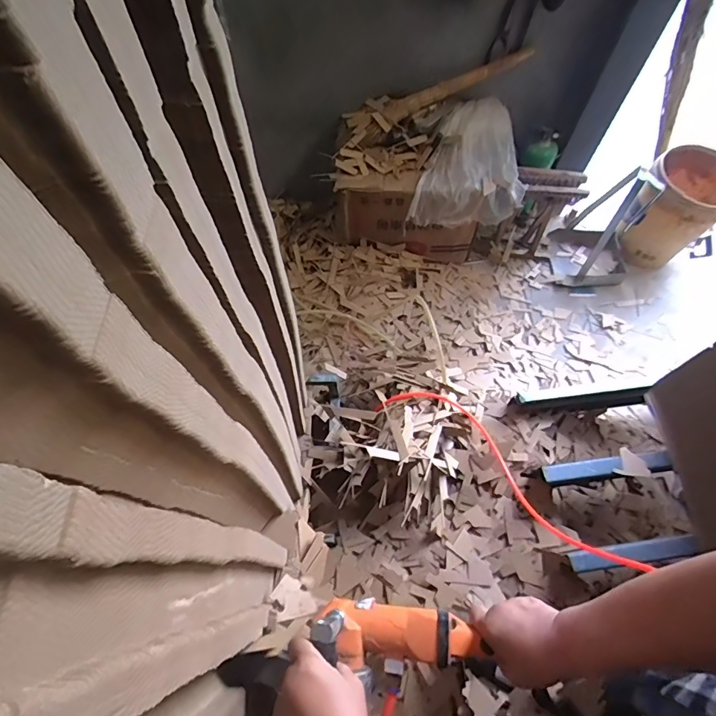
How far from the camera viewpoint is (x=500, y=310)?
1.79 metres

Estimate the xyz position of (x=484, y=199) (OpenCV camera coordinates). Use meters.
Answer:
(0.445, -0.558, 1.542)

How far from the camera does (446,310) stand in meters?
1.77

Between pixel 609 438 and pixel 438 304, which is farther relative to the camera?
pixel 438 304

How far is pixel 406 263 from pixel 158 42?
1.49 m

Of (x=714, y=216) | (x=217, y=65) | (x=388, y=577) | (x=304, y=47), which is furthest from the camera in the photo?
(x=714, y=216)

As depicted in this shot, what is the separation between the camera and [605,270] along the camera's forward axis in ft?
6.13

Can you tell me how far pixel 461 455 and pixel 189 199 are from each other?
1.14 metres

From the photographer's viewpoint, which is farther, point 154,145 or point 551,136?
point 551,136

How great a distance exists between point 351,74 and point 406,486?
4.353 ft

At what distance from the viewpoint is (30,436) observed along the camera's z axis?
0.25 meters

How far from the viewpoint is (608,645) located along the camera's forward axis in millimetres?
390

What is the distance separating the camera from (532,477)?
1.34 metres

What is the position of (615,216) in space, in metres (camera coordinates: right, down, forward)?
(1.086, -0.599, 1.844)

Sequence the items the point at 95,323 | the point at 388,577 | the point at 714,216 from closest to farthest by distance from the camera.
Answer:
1. the point at 95,323
2. the point at 388,577
3. the point at 714,216

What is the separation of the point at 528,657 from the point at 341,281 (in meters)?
1.44

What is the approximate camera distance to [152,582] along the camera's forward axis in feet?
1.04

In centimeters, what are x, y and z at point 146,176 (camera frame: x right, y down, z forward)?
(-13.3, -11.4, 27.5)

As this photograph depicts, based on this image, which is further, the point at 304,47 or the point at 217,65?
the point at 304,47

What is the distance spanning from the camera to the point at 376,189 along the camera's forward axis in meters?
1.54

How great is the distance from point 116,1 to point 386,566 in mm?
1297

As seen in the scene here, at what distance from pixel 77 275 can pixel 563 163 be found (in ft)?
6.76

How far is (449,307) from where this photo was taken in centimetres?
178.7
